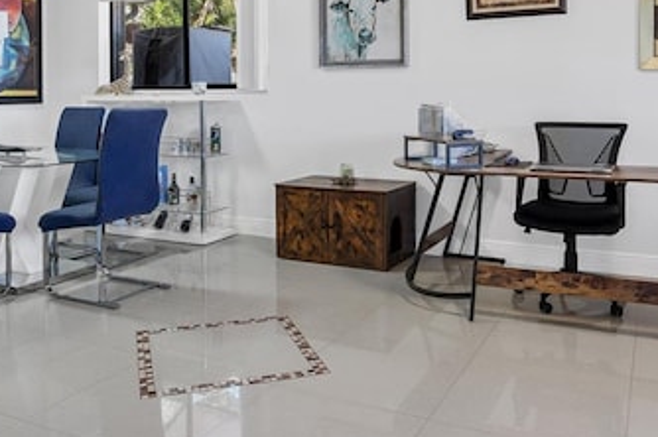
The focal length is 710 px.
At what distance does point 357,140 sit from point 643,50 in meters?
2.10

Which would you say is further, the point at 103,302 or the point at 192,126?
the point at 192,126

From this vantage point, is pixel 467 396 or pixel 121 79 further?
pixel 121 79

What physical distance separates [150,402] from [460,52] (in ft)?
11.0

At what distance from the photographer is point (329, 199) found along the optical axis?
196 inches

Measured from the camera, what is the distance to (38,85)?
6795mm

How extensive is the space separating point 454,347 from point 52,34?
5394 mm

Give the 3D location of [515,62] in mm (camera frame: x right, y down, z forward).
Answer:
(1286, -1088, 4849)

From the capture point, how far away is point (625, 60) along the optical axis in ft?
14.9

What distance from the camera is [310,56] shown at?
558cm

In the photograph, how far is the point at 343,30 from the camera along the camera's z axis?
5.39 metres

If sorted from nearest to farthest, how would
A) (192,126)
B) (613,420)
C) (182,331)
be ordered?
(613,420), (182,331), (192,126)

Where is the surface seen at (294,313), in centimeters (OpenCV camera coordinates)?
(-19, 52, 392)

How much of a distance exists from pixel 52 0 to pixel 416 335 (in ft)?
17.4

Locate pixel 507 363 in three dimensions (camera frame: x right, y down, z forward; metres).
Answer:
(0.78, 0.63, 3.18)

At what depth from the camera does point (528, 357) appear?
10.7 ft

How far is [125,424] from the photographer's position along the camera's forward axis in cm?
259

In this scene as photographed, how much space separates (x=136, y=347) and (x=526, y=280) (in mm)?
2016

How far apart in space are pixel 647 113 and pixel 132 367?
11.4 ft

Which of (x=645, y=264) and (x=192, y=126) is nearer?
(x=645, y=264)

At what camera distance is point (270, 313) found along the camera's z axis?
12.9 feet

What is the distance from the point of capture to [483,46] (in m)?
4.94

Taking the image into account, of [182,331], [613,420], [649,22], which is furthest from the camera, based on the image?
[649,22]
